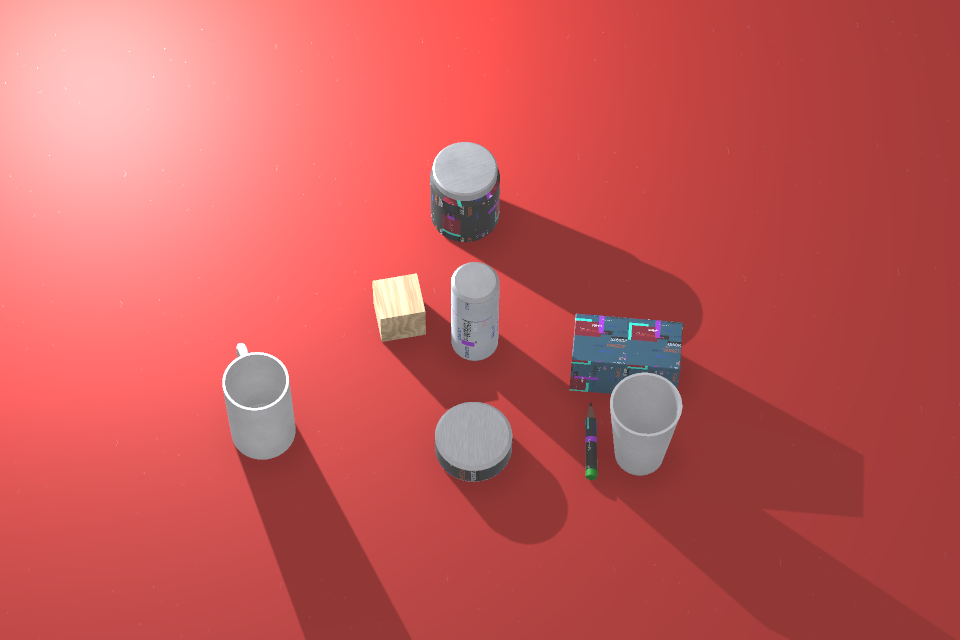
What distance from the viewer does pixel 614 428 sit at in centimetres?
251.9

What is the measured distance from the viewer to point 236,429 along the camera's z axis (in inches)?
100.57

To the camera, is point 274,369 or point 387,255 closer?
point 274,369

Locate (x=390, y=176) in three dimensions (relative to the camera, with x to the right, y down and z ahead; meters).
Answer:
(-0.106, -0.170, 2.786)

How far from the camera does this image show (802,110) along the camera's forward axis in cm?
283.9

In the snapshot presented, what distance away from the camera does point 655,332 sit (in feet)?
8.530

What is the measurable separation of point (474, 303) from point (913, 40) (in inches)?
28.28

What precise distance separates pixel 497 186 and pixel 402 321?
7.54 inches

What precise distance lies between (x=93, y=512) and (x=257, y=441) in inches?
7.67

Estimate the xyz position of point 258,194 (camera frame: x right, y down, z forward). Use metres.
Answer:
(-0.261, -0.148, 2.772)

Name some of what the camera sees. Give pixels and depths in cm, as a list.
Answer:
- box (622, 351): 258.7 cm
- marker (591, 444): 259.3 cm

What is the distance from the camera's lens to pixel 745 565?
2534 millimetres

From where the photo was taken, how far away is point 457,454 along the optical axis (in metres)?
2.560

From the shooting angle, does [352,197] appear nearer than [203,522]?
No

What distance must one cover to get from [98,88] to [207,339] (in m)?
0.382

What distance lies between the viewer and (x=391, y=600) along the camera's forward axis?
251.1 centimetres

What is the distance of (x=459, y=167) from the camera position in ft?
8.766
